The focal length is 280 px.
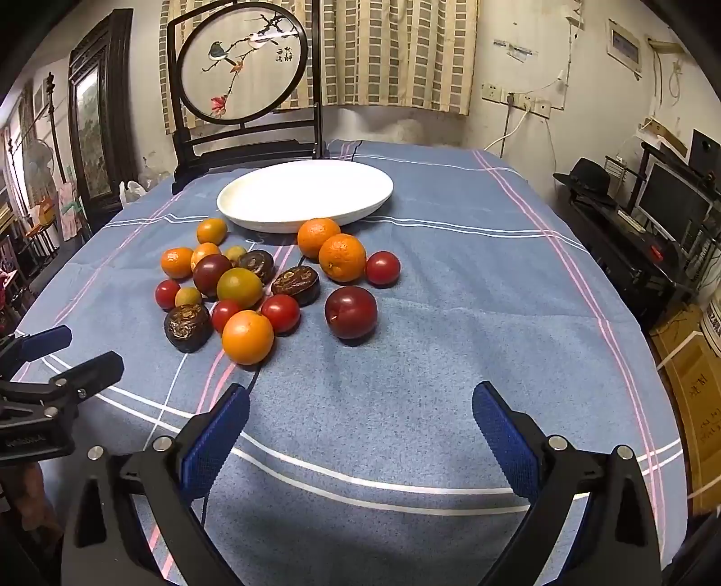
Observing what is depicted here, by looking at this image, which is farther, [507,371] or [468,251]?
[468,251]

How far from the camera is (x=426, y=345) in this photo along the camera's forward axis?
0.204 meters

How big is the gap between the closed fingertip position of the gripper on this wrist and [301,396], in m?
0.064

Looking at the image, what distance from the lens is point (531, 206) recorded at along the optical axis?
15.04 inches

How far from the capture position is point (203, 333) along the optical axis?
0.198m

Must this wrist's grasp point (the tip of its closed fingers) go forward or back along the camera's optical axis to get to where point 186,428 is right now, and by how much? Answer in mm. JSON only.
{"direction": "back", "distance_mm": 58}

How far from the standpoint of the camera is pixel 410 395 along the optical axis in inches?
6.90

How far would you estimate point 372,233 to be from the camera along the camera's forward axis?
32.2 centimetres

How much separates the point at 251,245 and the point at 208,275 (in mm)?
93

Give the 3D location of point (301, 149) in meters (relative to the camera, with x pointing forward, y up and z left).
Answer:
(0.502, 0.328, 0.126)

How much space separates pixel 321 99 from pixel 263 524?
615 millimetres

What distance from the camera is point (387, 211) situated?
367 mm

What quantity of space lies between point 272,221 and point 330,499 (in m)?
0.261

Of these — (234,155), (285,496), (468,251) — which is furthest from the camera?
(234,155)

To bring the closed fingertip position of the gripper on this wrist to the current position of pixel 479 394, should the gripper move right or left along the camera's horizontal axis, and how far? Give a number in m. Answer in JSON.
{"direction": "right", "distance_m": 0.048}

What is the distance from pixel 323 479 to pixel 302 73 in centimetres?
62.2

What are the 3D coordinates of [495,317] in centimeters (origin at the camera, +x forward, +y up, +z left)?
(22.2, -0.9, -11.7)

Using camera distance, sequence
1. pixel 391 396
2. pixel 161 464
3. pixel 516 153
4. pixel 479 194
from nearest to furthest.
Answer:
pixel 161 464
pixel 391 396
pixel 479 194
pixel 516 153

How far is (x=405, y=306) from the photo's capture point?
0.769 feet

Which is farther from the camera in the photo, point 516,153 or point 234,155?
point 516,153

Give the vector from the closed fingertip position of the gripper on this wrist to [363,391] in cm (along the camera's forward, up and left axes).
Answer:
(4.9, -1.9, 0.0)

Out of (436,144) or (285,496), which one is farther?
(436,144)

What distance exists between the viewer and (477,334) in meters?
0.210

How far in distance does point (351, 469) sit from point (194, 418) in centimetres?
9.8

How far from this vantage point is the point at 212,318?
20.1cm

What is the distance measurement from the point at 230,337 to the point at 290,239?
0.172m

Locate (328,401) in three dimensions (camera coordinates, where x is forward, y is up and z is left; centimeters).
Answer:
(17.1, -6.1, 2.2)
